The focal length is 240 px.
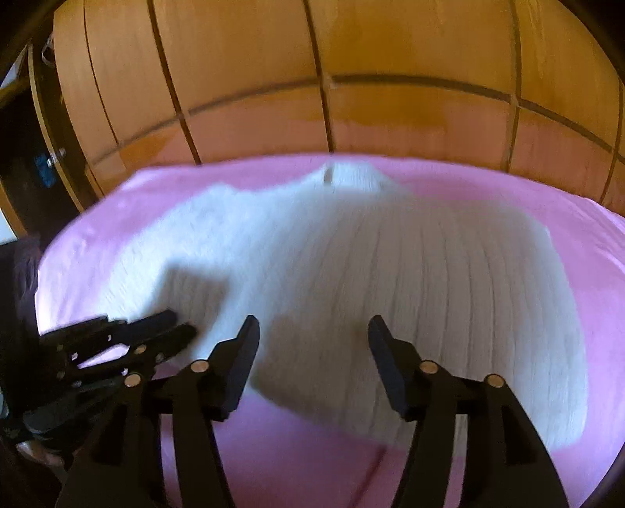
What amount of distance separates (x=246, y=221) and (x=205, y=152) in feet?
1.55

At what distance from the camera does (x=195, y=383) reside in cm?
6.5

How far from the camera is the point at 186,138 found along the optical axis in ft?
1.76

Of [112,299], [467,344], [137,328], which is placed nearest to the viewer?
[467,344]

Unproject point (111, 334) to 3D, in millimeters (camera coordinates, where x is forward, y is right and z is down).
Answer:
(132, -156, 60)

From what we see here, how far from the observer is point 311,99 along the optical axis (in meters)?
0.41

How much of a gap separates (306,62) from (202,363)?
0.50 meters

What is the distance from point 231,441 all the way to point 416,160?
1.654ft

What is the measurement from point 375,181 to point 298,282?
0.657ft

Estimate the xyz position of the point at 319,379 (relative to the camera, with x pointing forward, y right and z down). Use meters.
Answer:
(0.125, 0.006, 0.070)

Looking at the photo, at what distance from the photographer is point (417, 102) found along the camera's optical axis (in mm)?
348

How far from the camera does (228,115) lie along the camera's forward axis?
471mm

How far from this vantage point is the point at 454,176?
0.35 m

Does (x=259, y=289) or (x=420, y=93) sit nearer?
(x=259, y=289)

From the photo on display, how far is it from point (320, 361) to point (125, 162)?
3.139 feet

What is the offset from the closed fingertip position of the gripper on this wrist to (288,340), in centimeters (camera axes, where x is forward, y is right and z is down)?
(1.2, -1.4, 1.5)

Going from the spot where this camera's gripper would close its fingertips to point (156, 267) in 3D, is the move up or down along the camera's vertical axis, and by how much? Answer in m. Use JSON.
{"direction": "up", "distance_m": 0.027}

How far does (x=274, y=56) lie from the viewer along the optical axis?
346mm

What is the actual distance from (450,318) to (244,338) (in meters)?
0.12

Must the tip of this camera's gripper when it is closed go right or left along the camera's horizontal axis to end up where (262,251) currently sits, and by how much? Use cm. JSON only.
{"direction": "left", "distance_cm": 3.9}

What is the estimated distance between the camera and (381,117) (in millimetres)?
396

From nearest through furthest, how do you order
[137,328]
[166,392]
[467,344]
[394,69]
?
[166,392] → [467,344] → [137,328] → [394,69]

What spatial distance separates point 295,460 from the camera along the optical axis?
0.12m

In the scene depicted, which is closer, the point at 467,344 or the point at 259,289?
the point at 467,344

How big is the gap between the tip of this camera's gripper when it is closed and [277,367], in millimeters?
36

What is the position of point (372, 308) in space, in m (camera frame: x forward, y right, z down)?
(0.146, 0.040, 0.032)
